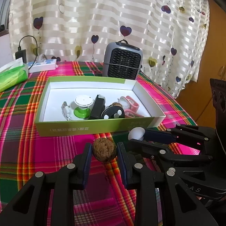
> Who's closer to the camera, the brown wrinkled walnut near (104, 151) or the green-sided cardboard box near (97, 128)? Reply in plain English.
Should be the brown wrinkled walnut.
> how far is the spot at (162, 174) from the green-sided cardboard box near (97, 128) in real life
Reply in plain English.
They're about 11.6 centimeters apart.
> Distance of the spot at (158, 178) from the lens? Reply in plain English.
It's about 6.6 centimeters away.
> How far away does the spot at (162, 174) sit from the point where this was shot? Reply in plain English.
I'd estimate 6.9 centimeters.
